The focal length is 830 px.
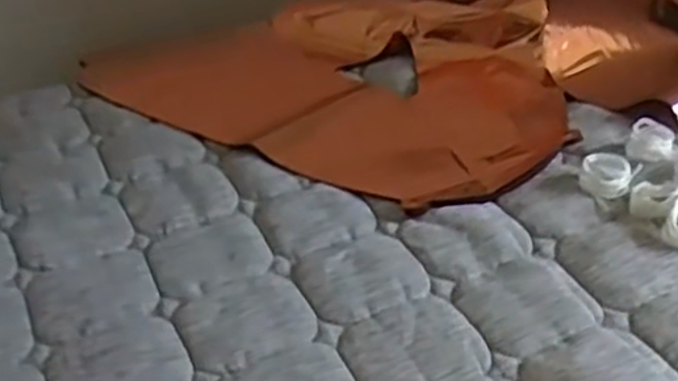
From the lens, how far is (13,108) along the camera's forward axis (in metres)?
0.657

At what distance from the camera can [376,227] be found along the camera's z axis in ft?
1.613

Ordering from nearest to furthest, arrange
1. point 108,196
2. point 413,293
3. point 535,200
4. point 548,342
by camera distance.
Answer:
point 548,342 → point 413,293 → point 535,200 → point 108,196

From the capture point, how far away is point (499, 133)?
22.35 inches

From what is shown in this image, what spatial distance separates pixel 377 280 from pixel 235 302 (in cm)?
7.6

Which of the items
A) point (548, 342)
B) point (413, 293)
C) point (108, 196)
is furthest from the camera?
point (108, 196)

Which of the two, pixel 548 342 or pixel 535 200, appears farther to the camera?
pixel 535 200

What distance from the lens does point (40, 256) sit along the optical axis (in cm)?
51.5

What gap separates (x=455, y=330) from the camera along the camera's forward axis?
1.358 ft

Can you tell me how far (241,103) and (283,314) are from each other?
0.228 m

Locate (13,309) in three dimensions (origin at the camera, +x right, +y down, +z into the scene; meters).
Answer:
(-0.174, 0.065, 0.481)

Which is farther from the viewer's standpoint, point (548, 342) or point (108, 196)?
point (108, 196)

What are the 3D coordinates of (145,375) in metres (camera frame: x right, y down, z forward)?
(-0.093, 0.091, 0.423)

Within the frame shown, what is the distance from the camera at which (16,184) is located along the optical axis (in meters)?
0.578

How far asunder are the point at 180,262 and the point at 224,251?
25 mm

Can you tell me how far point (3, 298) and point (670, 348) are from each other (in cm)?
35.9

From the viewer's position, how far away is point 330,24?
663 millimetres

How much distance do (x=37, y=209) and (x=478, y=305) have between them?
11.53 inches

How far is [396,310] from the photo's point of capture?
1.422ft

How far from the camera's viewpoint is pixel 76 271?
0.500 metres

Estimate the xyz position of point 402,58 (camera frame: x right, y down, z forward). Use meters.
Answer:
(0.049, -0.099, 0.635)

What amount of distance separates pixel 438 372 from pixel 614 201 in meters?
0.161
